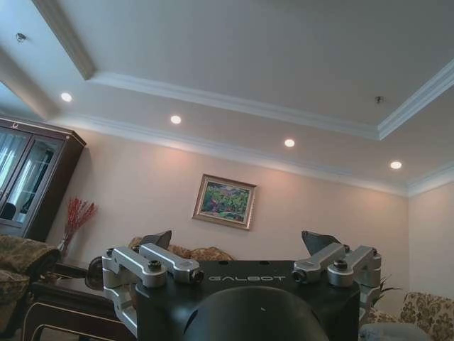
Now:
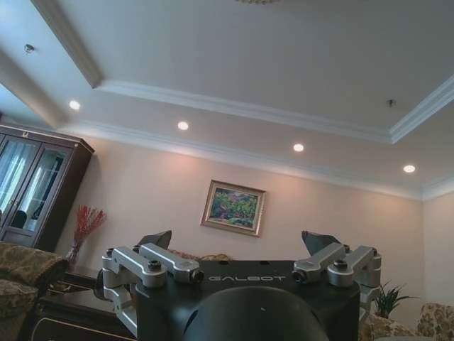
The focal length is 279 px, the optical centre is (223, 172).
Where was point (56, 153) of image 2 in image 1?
[46, 146]
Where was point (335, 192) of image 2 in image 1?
[324, 187]
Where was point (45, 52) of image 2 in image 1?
[37, 42]
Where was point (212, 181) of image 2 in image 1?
[204, 175]
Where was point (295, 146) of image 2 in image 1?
[286, 142]
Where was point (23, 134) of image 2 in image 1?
[12, 125]
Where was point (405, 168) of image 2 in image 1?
[392, 165]
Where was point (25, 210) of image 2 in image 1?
[15, 203]
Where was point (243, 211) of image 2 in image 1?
[234, 205]
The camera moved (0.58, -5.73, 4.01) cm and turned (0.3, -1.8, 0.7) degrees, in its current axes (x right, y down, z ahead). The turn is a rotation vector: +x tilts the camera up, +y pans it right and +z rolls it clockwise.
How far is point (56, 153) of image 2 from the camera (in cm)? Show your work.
Match in image 1: (46, 146)
Lens distortion: small
With the camera's turn undone = (46, 146) rotated by (-0.3, 1.8, -0.7) degrees = (58, 150)
Parallax in y = 150 - 153 = -3 px, too small to triangulate
Estimated depth ≈ 362.7 cm
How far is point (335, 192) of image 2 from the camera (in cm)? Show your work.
Match in image 1: (324, 187)
Lens distortion: small
With the camera's turn undone = (324, 187) rotated by (-0.3, 1.8, -0.7) degrees = (334, 187)
Parallax in y = 187 - 192 = -5 px, too small to triangulate
Estimated depth ≈ 388.2 cm
